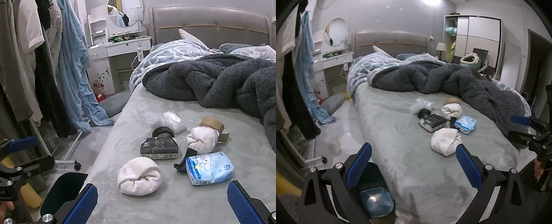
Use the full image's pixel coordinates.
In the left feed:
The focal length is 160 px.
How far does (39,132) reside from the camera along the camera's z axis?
0.875 meters

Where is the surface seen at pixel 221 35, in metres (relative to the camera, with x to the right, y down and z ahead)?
(0.910, -0.932, 1.536)

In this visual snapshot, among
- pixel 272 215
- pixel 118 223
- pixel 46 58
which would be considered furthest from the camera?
pixel 46 58

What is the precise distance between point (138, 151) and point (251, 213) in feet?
0.938

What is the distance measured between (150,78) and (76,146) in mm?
887

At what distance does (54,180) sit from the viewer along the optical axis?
2.936 ft

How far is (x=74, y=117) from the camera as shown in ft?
4.200

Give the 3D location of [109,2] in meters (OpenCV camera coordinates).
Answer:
(-0.417, -1.417, 1.704)

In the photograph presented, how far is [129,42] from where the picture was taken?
5.388 ft

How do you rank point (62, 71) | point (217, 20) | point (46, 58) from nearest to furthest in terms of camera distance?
point (46, 58), point (62, 71), point (217, 20)

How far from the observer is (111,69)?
182.9 centimetres

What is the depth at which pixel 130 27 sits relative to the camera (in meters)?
1.806

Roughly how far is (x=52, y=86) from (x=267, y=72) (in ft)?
2.722

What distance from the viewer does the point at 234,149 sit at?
0.280m

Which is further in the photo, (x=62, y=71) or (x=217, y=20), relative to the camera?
(x=217, y=20)

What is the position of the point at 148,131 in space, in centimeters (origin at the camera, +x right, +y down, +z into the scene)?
(2.5, 4.9, 40.0)

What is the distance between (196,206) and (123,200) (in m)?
0.114

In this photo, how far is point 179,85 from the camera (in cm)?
52.2

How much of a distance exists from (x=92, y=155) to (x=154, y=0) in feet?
6.040

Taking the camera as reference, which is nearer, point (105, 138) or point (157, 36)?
point (105, 138)

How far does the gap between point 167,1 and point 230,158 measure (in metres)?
2.013

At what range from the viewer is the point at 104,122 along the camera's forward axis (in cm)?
143.5
